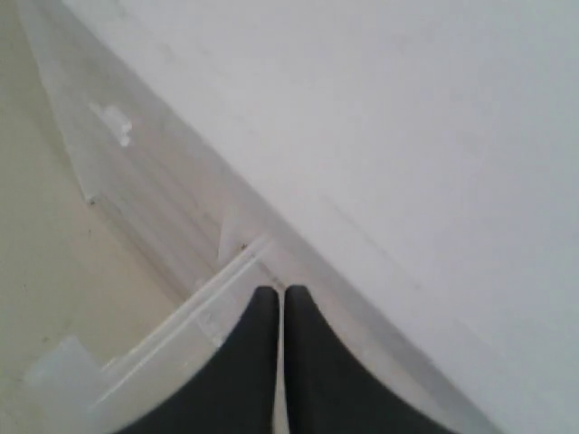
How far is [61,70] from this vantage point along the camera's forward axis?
27.3cm

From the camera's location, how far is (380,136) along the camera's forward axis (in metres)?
0.197

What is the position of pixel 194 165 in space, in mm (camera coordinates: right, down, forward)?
(-42, -14, 200)

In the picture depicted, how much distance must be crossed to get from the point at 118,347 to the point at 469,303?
29.3cm

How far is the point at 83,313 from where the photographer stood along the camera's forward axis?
1.209ft

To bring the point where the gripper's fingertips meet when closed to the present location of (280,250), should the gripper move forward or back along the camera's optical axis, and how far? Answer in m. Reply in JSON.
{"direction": "forward", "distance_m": 0.060}

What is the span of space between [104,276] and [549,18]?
378mm

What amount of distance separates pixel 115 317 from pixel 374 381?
1.121 feet

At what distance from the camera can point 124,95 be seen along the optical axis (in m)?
0.217

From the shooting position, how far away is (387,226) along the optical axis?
0.173 m

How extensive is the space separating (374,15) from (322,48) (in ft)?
0.141

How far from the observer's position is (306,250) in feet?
0.546

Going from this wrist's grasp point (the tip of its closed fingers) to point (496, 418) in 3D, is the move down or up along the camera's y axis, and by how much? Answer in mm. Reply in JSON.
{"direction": "down", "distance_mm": 38}

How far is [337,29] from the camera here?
23.0cm

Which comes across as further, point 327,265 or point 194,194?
point 194,194

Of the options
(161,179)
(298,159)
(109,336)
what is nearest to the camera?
(298,159)

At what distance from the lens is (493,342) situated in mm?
156

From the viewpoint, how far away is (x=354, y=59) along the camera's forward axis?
0.221 meters

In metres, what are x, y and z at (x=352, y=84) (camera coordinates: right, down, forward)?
(0.030, -0.054, 0.211)

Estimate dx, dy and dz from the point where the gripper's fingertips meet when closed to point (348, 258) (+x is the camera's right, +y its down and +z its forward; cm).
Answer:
(2.3, -1.0, 4.2)

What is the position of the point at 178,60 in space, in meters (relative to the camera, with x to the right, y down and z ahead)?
(-0.048, -0.061, 0.198)

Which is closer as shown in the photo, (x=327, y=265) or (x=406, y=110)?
(x=327, y=265)

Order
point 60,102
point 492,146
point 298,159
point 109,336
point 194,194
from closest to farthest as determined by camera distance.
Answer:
point 298,159 → point 492,146 → point 194,194 → point 60,102 → point 109,336

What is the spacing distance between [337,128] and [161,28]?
0.094m

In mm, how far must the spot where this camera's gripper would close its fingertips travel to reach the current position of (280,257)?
66

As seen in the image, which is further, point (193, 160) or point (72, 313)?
point (72, 313)

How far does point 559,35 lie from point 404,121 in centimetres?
12.9
